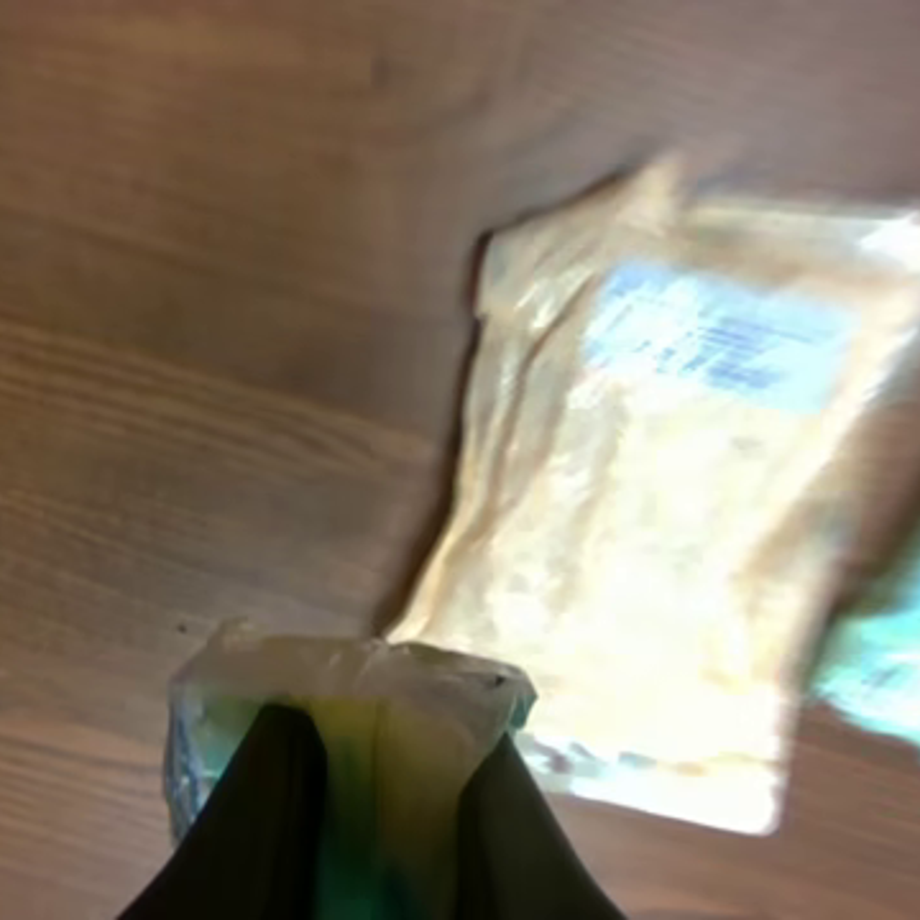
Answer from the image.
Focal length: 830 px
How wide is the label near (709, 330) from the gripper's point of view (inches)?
1.3
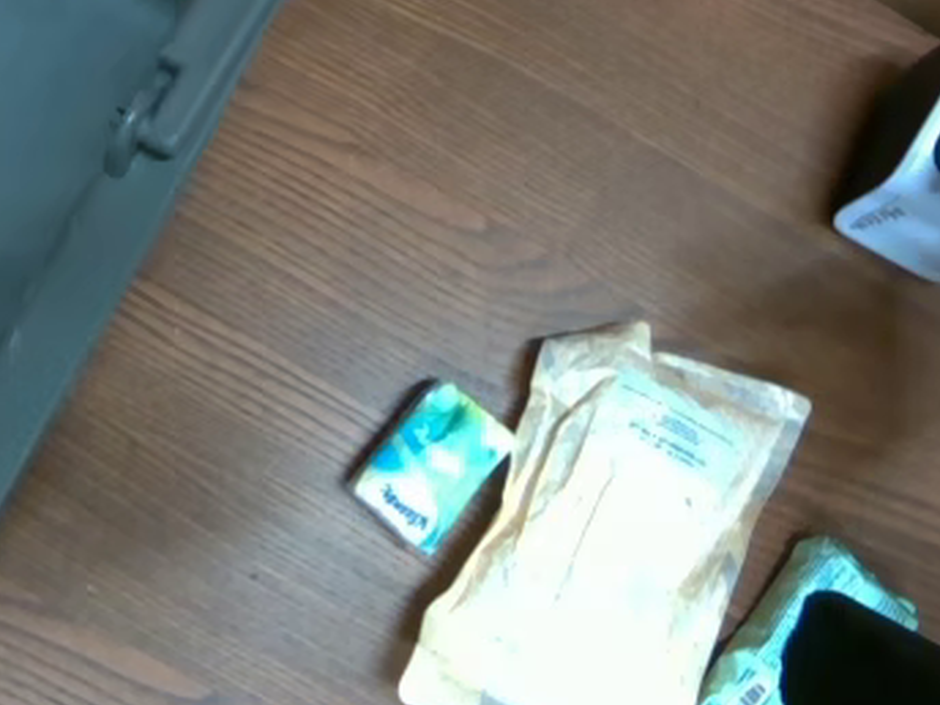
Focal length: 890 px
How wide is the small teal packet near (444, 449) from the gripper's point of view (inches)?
2.0
